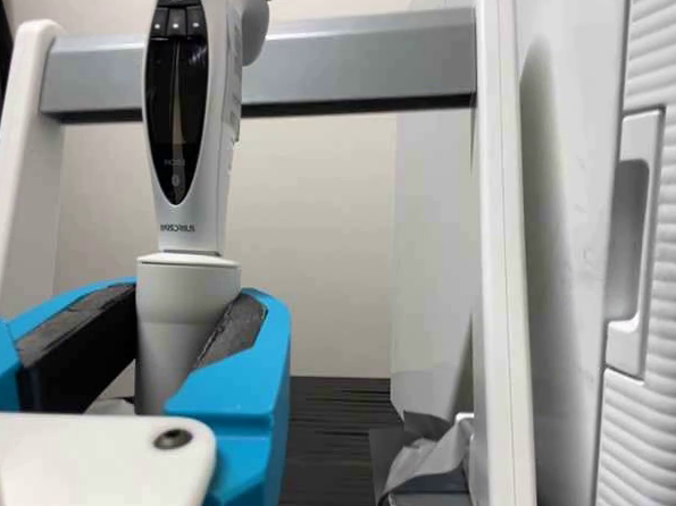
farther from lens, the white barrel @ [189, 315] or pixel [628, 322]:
pixel [628, 322]
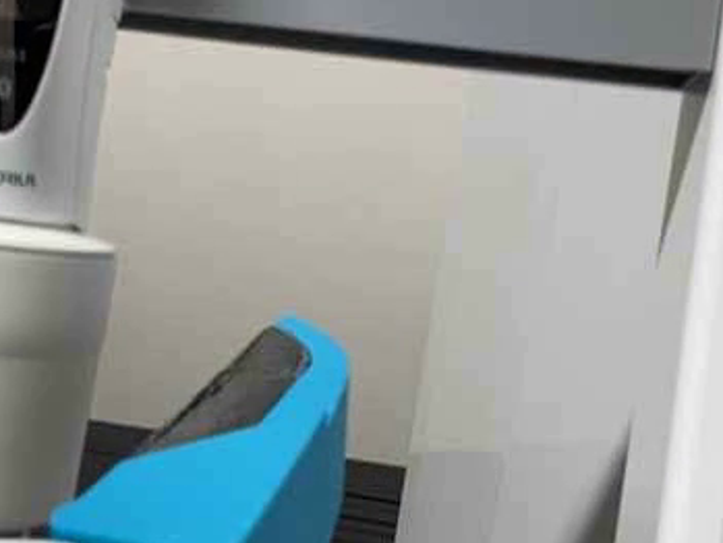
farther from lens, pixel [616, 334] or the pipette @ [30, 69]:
pixel [616, 334]
